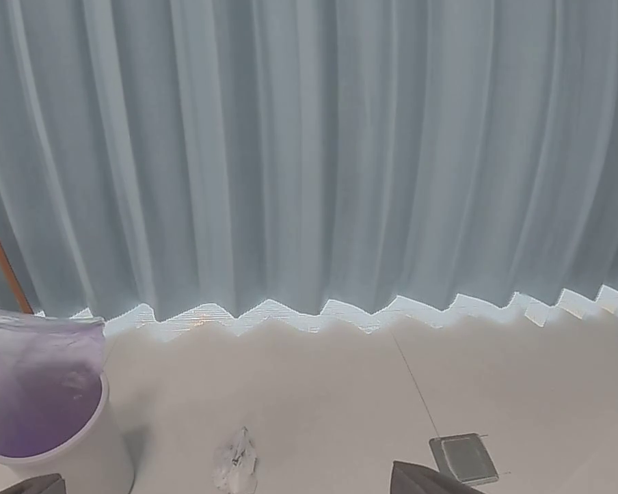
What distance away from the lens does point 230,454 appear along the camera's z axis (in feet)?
1.913

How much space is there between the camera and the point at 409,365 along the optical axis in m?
0.880

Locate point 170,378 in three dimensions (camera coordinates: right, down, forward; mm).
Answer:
(-318, 303, 743)

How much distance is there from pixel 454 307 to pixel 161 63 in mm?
1093

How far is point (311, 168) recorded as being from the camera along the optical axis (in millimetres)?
857

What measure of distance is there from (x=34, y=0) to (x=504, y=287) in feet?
4.865

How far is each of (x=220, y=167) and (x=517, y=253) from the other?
891mm

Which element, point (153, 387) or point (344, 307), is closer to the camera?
point (153, 387)

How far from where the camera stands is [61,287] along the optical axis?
828 millimetres

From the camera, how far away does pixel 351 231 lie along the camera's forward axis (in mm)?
952

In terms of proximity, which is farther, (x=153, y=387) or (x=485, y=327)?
(x=485, y=327)

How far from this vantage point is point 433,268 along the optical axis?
1033mm

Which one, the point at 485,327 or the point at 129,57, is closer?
the point at 129,57

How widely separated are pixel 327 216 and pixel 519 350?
2.265 ft

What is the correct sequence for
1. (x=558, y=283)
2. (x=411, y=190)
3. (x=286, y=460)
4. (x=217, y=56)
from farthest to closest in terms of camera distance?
(x=558, y=283) → (x=411, y=190) → (x=217, y=56) → (x=286, y=460)

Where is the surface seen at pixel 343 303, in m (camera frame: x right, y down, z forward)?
(0.105, 0.164, 1.061)

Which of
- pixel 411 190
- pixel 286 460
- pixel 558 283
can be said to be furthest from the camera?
pixel 558 283

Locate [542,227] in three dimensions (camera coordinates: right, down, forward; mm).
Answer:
(720, -77, 1033)

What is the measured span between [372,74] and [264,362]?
2.363ft

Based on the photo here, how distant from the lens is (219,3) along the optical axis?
68.0 cm

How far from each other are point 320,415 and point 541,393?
1.970 feet

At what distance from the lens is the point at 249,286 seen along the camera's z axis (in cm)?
95.8

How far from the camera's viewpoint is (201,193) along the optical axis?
832 mm
